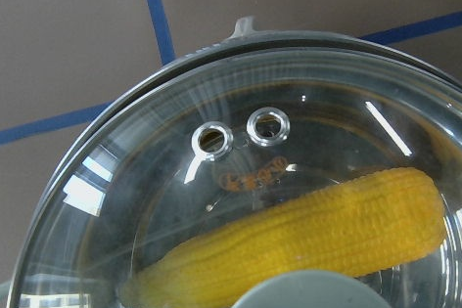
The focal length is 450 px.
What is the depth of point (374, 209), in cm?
22.6
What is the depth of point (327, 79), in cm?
20.2
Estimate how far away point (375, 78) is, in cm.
19.5
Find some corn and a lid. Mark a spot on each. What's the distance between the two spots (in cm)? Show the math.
Corn: at (368, 224), depth ~ 22.4 cm
Lid: at (257, 121), depth ~ 22.8 cm
Difference across the image ~ 7.5 cm
Depth difference = 22.8 - 22.4 = 0.4 cm
Total distance = sqrt(difference across the image**2 + depth difference**2) = sqrt(7.5**2 + 0.4**2) = 7.5 cm
